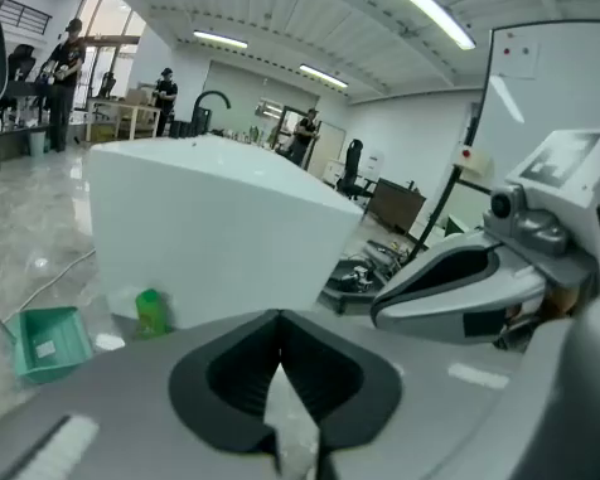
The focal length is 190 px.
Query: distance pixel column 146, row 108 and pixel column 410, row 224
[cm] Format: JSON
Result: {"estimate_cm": 476.5}
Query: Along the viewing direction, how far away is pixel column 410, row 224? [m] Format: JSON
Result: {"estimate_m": 2.984}
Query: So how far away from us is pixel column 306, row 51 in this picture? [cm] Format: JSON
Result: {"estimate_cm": 266.8}
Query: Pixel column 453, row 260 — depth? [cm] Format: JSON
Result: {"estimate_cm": 11.4}
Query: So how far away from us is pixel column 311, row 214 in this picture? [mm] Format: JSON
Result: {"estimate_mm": 467}
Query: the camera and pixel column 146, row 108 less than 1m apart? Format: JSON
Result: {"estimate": false}
